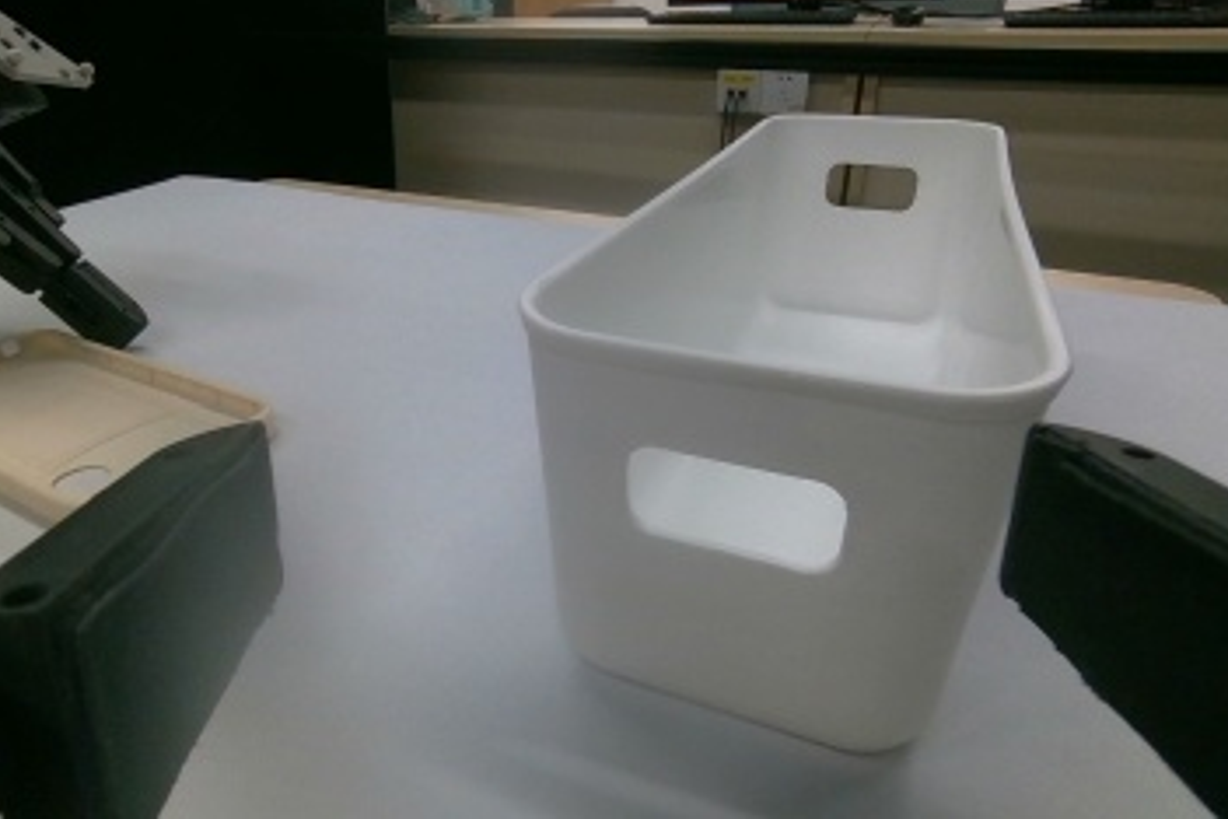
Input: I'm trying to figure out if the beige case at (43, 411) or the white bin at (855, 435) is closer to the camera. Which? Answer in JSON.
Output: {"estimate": "white bin"}
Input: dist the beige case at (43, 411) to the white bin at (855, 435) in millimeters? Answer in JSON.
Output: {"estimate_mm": 322}
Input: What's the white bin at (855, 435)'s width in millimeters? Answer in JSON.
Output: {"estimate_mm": 89}
